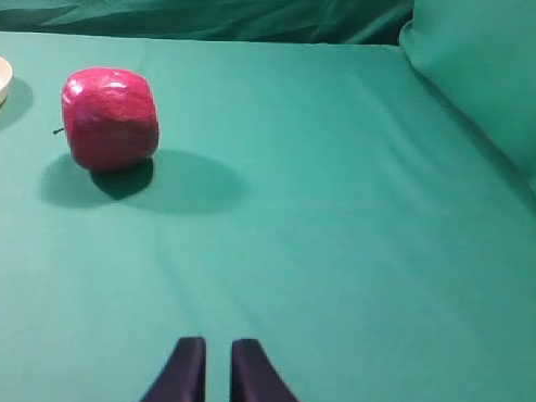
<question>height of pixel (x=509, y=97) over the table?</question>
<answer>About 0.064 m.</answer>
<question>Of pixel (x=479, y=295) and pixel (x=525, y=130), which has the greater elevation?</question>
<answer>Pixel (x=525, y=130).</answer>
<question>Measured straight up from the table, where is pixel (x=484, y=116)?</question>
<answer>About 0.037 m.</answer>
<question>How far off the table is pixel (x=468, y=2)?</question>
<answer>About 0.105 m.</answer>
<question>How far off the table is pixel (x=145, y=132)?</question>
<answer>About 0.049 m.</answer>
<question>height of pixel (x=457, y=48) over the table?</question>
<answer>About 0.068 m.</answer>
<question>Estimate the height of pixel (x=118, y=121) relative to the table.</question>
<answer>About 0.063 m.</answer>
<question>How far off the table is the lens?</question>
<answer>About 0.236 m.</answer>
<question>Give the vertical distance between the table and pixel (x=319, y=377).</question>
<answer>About 0.000 m.</answer>
